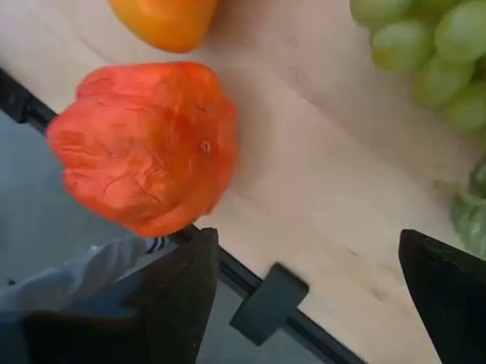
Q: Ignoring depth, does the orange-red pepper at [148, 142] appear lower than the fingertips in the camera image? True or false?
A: False
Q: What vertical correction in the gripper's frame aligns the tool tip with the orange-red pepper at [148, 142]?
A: Up 2.8 centimeters
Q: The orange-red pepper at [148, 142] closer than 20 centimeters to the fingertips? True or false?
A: True
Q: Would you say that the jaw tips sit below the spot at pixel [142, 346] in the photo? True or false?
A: False
